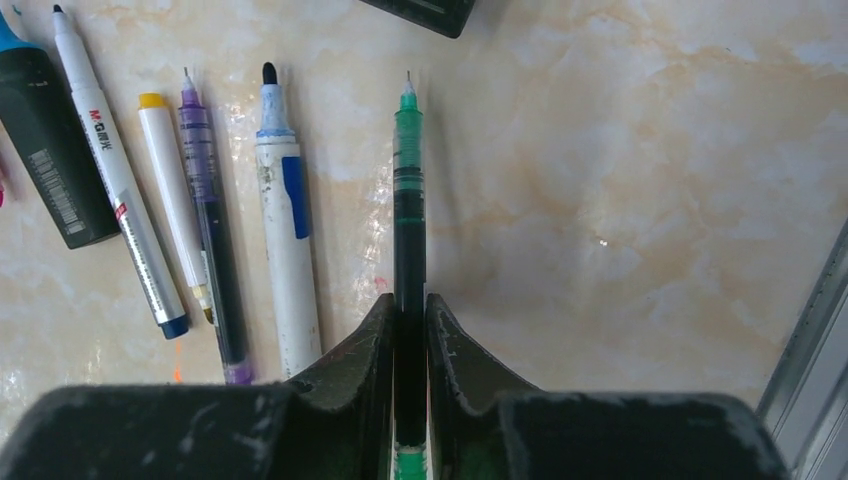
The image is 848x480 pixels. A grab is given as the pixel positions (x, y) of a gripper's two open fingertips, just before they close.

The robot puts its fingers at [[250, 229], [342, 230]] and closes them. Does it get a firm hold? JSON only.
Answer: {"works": true}

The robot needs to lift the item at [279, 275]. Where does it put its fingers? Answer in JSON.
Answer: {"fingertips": [[250, 219], [339, 218]]}

